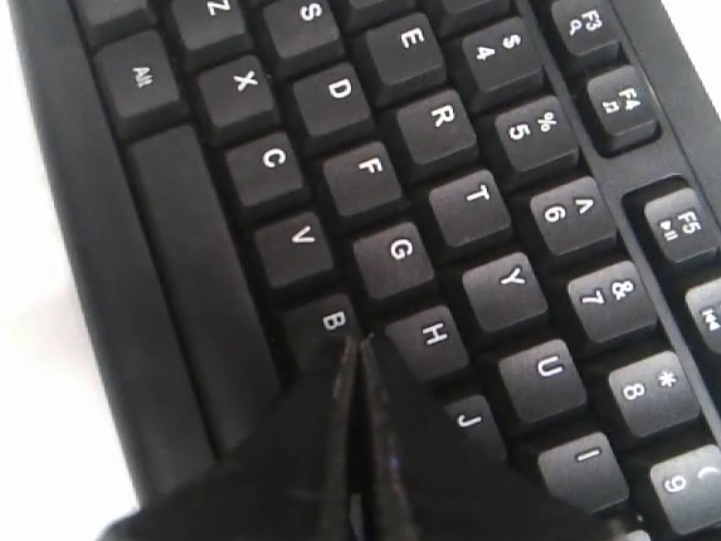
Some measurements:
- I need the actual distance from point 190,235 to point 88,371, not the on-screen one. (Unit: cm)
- I'd say 4.3 cm.
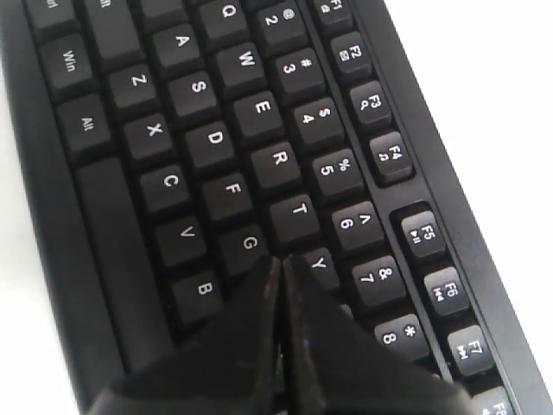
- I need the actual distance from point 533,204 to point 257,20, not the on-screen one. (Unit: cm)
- I'd say 12.3 cm.
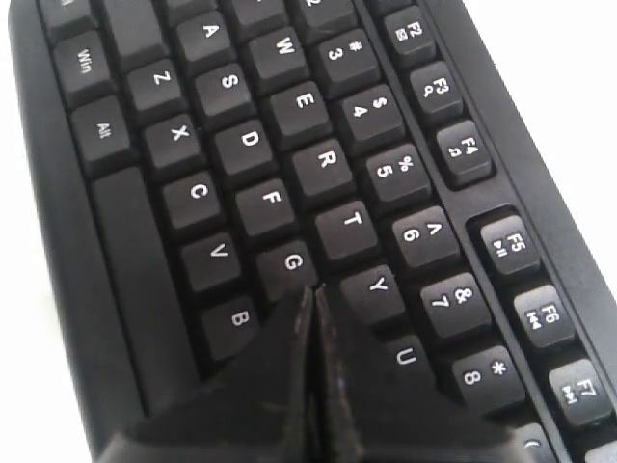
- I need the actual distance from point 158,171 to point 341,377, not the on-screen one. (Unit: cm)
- I'd say 9.0 cm.
